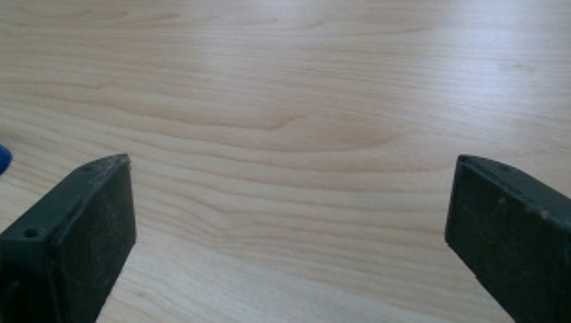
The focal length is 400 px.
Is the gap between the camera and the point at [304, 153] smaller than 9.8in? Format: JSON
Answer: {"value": true}
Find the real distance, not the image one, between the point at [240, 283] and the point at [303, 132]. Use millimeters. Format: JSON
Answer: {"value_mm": 84}
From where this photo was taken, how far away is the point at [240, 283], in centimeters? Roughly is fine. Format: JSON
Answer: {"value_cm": 15}
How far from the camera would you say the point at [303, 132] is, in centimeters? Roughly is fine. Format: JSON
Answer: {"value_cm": 20}
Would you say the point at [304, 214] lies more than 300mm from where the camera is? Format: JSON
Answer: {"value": false}
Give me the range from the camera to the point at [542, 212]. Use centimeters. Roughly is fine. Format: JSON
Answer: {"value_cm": 7}
